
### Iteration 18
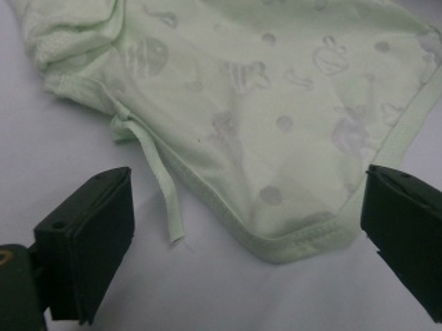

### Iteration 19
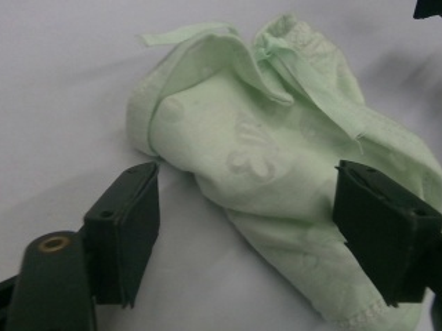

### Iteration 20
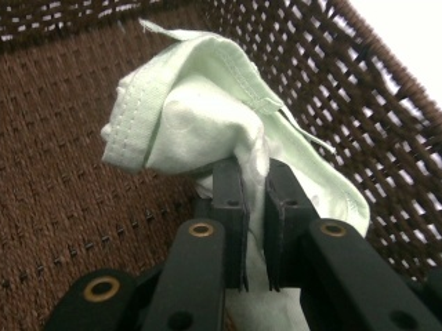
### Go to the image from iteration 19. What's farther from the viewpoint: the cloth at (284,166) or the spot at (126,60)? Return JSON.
{"estimate": "spot at (126,60)"}

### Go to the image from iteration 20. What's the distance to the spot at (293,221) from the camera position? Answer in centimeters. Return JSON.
{"estimate_cm": 7.6}

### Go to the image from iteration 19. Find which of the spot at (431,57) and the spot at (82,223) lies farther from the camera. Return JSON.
{"estimate": "spot at (431,57)"}

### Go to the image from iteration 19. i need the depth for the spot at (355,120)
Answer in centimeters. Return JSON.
{"estimate_cm": 10.4}

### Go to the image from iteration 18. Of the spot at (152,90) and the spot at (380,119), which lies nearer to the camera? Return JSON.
{"estimate": "spot at (152,90)"}

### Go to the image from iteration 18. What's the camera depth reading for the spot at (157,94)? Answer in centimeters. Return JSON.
{"estimate_cm": 11.9}

